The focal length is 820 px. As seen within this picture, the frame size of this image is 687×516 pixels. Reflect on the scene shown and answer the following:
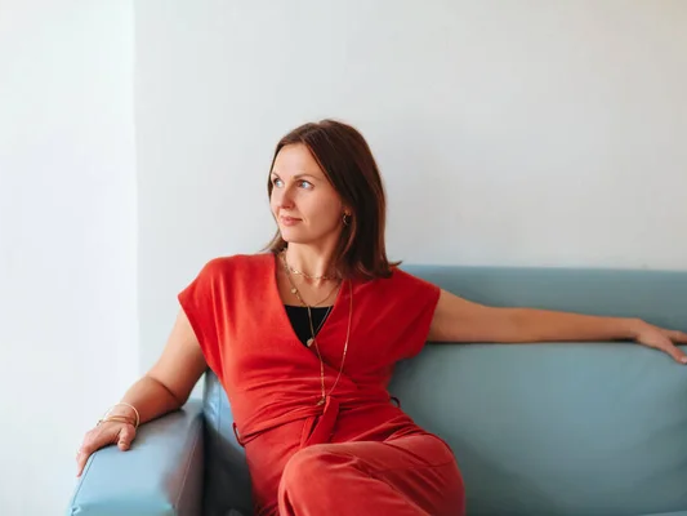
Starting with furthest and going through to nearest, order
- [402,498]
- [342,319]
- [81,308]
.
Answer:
[81,308] > [342,319] > [402,498]

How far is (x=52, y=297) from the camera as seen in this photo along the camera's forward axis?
2074 mm

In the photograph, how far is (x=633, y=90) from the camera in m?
2.11

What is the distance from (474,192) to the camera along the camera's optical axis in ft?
6.87

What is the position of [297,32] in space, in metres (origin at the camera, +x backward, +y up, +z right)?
(-1.98, 0.54, -0.11)

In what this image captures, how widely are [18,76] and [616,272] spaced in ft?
5.04

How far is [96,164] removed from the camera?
2.04 m

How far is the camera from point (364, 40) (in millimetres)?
2008

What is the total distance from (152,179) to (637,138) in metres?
1.23

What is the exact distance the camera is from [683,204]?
7.07 ft

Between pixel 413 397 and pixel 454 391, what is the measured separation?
0.31 ft

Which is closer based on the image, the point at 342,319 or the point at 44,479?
the point at 342,319

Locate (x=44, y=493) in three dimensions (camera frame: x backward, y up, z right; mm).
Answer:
(-2130, -611, -777)

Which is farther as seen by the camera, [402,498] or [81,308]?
[81,308]

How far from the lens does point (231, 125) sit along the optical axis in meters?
1.98

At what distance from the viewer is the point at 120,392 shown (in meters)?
2.11

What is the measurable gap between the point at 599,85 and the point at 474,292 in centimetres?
63

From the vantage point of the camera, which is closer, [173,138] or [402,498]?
[402,498]

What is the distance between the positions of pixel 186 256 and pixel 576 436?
39.2 inches

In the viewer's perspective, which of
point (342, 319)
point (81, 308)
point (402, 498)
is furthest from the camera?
point (81, 308)

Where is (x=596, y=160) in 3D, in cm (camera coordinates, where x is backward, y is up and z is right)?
(-212, 25, 65)

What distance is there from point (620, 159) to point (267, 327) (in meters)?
1.04

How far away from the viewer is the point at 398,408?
1.80 m
